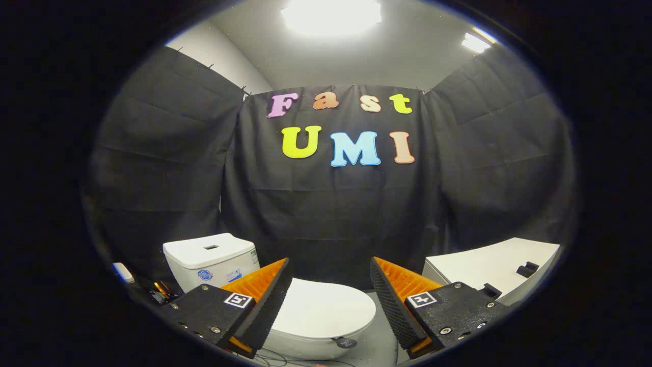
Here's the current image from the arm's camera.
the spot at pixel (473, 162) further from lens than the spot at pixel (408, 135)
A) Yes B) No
B

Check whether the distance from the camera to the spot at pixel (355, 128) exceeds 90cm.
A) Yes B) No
A

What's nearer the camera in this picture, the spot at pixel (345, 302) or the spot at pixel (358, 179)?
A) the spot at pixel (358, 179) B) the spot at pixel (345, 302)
B

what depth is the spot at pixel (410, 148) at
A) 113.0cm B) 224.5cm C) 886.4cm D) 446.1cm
A

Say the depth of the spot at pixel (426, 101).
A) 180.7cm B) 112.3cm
B

